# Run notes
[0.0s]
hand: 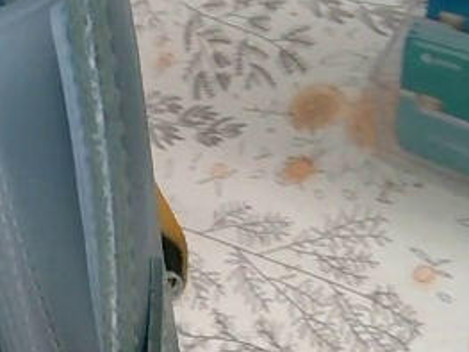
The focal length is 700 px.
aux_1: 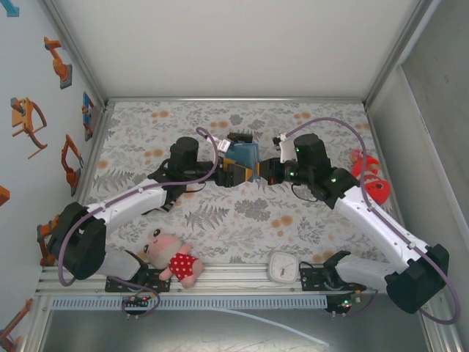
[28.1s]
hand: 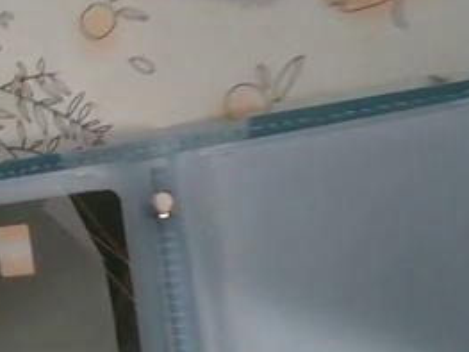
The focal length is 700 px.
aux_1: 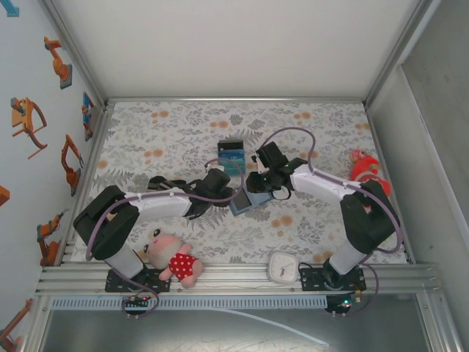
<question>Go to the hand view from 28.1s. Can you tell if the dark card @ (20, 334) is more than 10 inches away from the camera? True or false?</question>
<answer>false</answer>
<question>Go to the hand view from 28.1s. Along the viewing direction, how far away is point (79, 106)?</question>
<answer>around 6.3 inches</answer>
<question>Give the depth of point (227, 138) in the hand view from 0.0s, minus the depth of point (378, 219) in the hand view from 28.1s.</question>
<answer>10.9 inches</answer>
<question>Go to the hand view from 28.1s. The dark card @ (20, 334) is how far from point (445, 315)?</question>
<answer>around 3.5 inches</answer>
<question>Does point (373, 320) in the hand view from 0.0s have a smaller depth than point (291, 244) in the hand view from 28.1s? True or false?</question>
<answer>false</answer>
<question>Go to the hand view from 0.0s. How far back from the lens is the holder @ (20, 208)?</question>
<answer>around 3.1 inches</answer>
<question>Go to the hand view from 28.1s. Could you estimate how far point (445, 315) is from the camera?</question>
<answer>around 5.5 inches</answer>
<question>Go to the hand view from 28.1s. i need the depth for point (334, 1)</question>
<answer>around 5.7 inches</answer>
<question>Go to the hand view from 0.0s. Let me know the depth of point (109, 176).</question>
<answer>around 3.1 inches</answer>
